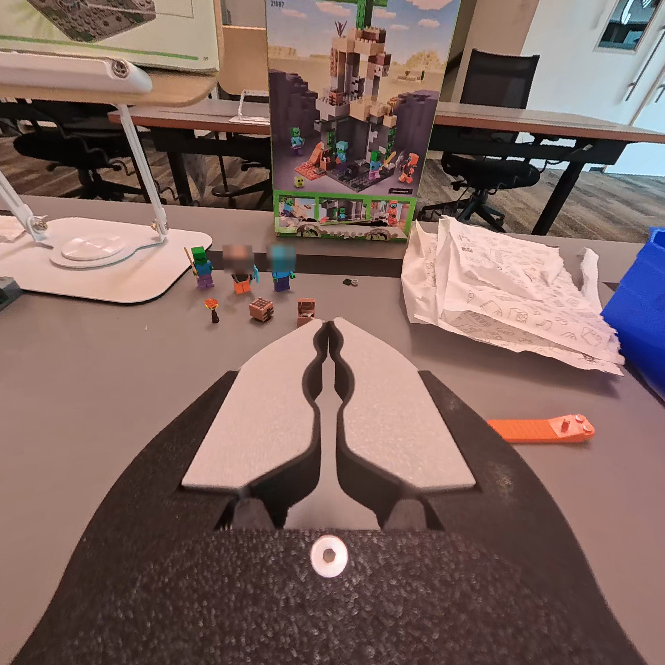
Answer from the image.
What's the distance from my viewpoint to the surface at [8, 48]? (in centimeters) About 23.1 cm.
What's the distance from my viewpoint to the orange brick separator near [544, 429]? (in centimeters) About 21.3 cm.
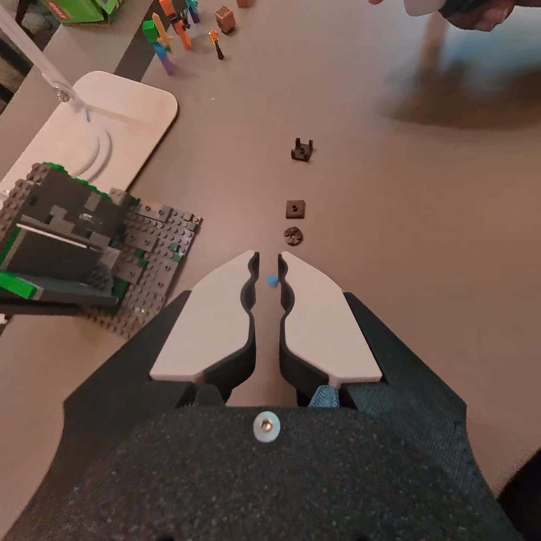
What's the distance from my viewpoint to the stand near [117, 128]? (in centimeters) About 26.1 cm.
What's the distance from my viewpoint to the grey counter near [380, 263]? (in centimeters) About 18.2 cm.
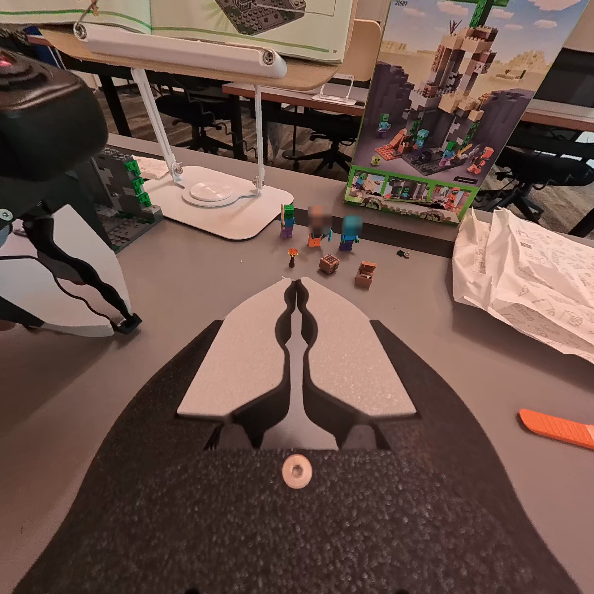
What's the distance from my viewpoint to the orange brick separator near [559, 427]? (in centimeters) About 18.5 cm.
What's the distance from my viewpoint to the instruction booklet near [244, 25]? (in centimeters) About 24.1 cm.
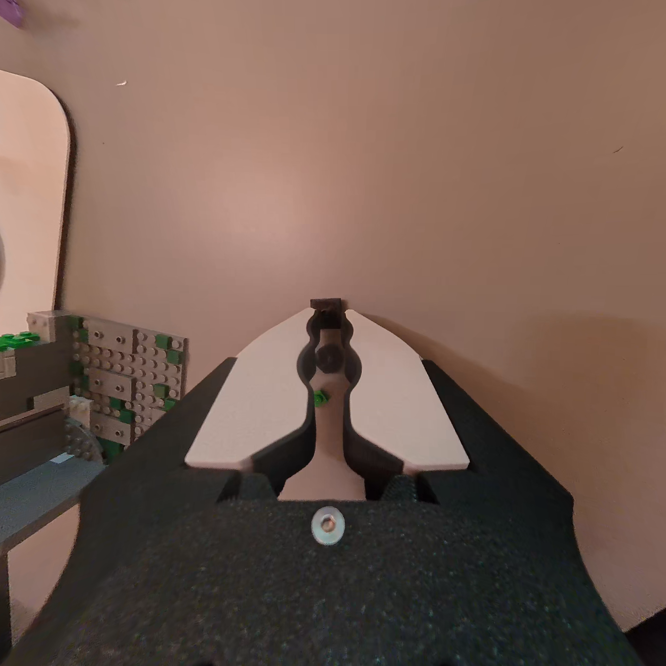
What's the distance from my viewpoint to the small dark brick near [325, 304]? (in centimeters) About 14.6 cm.
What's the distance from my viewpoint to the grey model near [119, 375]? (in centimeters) About 17.9 cm.
